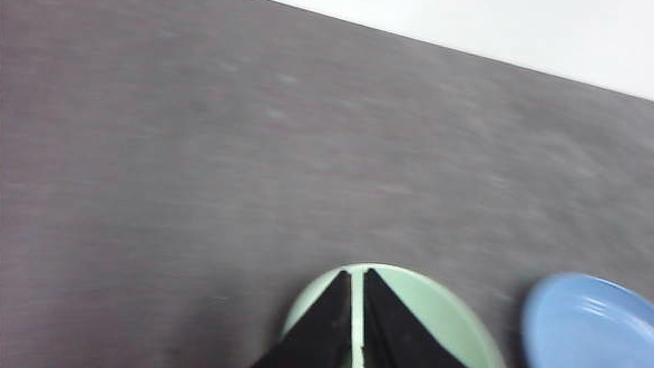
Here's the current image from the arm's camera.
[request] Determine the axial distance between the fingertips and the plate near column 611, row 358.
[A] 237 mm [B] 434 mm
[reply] [A]
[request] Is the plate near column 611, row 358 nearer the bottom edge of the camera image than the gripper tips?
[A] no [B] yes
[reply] [B]
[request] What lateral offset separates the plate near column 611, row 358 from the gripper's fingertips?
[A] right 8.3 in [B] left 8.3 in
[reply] [A]
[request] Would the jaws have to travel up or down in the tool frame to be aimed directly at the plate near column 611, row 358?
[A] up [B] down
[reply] [B]
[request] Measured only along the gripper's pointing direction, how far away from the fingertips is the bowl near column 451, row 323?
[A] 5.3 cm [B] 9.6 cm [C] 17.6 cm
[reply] [C]
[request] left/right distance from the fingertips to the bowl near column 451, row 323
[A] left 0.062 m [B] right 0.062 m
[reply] [B]
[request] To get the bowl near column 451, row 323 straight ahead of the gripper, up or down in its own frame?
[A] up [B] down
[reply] [B]
